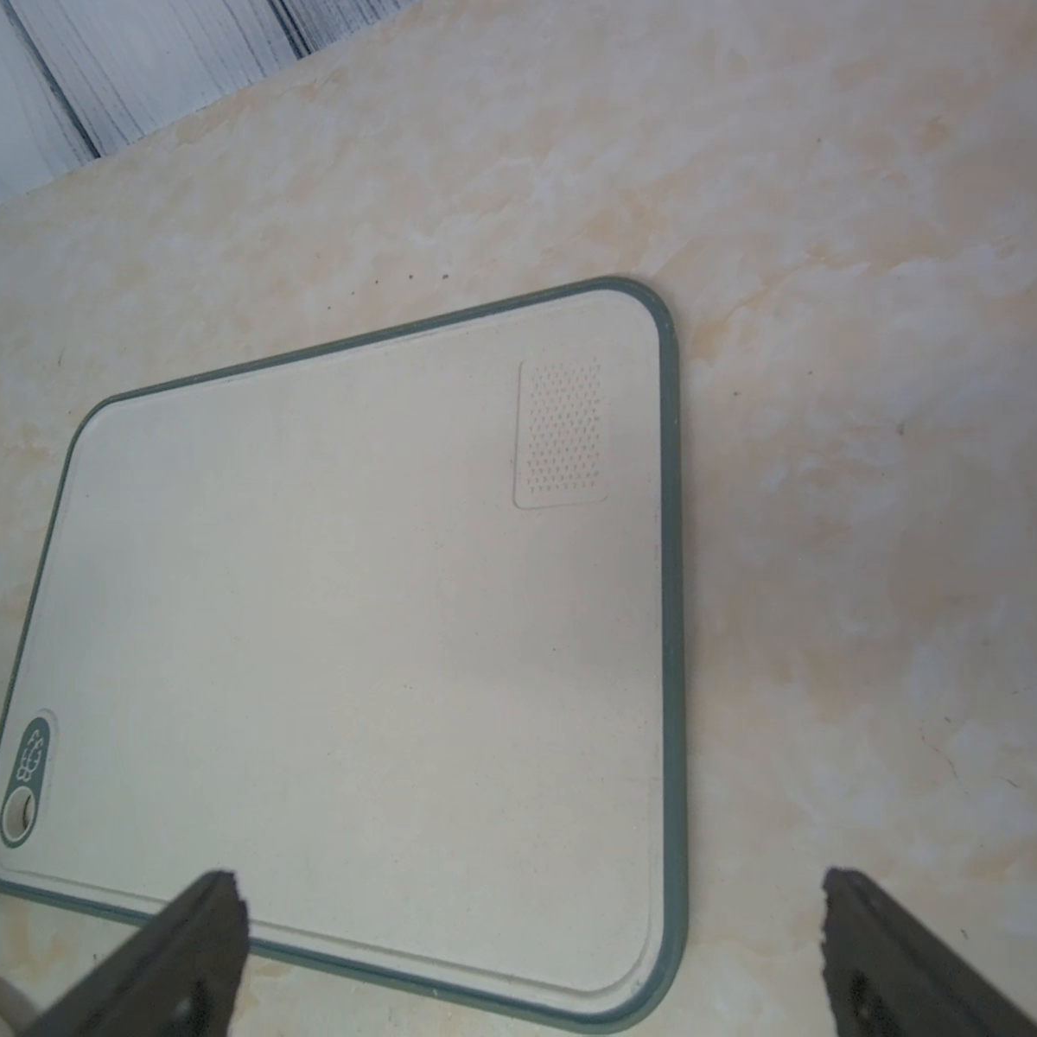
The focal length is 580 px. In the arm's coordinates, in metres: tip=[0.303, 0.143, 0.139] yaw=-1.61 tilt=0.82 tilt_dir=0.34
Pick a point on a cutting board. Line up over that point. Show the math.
Cutting board: pixel (344, 689)
Where the gripper would land: (671, 782)
Offset right in the picture ≈ -0.144 m
Offset up in the picture ≈ 0.031 m
Picture right, in the arm's axes = (cos(yaw), sin(yaw)) = (cos(-1.61), sin(-1.61)) = (-0.039, -0.999)
Picture up, in the arm's axes = (-sin(yaw), cos(yaw)) = (0.999, -0.039)
Move = offset right · picture right + offset up · picture up = -0.144 · (-0.039, -0.999) + 0.031 · (0.999, -0.039) = (0.037, 0.143) m
Target = tip + move = (0.303, 0.143) + (0.037, 0.143) = (0.340, 0.286) m
Length of the move = √(0.037² + 0.143²) = 0.148 m
Lined up before the move (within 0.02 m)? 0.148 ≥ 0.02, so no
